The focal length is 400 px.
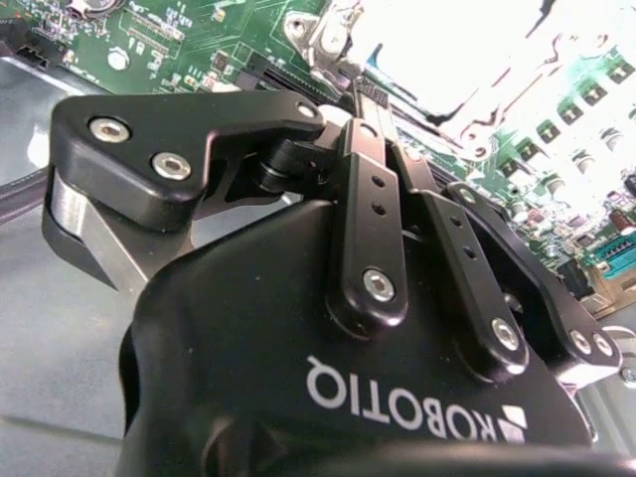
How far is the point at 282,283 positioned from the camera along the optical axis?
63 millimetres

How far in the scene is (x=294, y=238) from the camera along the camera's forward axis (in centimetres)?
7.3

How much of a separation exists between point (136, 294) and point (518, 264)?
8.5 cm

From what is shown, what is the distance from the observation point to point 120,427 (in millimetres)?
95

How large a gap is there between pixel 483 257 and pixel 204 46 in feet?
0.408

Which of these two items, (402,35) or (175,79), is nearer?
(402,35)

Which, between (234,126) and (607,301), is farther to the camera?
(607,301)

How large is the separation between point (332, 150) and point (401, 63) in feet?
0.196

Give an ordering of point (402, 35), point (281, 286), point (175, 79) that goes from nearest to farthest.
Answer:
point (281, 286) < point (402, 35) < point (175, 79)

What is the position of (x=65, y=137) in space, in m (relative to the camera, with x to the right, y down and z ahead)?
(-0.042, -0.017, 0.064)

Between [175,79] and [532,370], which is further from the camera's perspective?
[175,79]

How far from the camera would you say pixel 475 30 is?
0.133 m

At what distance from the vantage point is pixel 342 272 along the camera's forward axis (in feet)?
0.211

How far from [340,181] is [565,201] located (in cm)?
15.3

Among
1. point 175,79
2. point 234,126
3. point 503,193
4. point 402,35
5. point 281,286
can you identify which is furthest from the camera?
point 503,193

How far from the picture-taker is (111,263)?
7.1cm

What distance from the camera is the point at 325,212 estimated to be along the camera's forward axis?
82 millimetres

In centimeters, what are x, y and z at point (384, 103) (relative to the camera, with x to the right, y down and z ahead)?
(2.3, -4.7, 13.8)

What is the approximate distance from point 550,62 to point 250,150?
0.118 m

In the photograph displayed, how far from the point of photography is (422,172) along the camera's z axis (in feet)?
0.366

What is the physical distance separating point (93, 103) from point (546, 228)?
0.210 m

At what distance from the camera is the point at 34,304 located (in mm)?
100

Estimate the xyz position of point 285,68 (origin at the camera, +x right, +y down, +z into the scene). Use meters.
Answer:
(-0.012, -0.065, 0.151)
